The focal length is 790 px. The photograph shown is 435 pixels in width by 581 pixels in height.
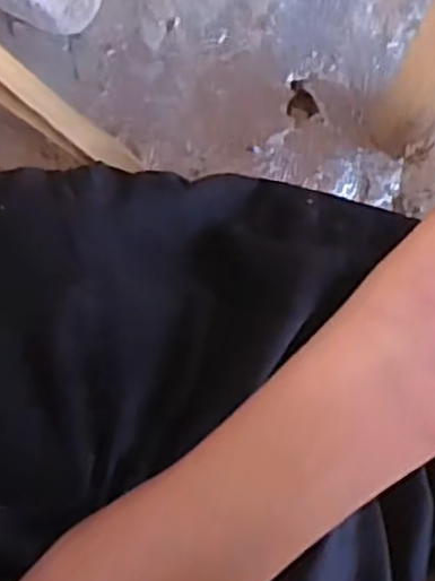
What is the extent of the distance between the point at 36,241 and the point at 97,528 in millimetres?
191

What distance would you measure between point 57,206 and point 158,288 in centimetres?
9.0

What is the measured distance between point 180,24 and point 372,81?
188 mm

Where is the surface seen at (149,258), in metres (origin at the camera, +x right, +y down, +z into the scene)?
(-0.048, -0.024, 0.558)

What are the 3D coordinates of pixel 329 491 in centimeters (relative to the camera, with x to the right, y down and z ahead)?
(4.3, 7.7, 31.6)

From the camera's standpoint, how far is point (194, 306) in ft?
1.753

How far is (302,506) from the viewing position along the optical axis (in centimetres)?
32.5

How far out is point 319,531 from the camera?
34.0 centimetres

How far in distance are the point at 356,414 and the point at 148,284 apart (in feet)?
0.877

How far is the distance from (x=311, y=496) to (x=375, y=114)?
0.475 meters

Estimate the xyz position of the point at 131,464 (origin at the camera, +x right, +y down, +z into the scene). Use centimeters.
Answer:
(-4.9, 9.7, 45.3)

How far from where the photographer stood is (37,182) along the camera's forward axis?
1.777 ft

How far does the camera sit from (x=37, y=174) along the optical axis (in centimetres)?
55.3

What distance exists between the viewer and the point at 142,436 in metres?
0.458

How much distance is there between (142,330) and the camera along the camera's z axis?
0.493 m

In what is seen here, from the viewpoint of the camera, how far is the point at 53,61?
0.715 m

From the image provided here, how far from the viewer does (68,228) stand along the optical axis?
0.520 metres
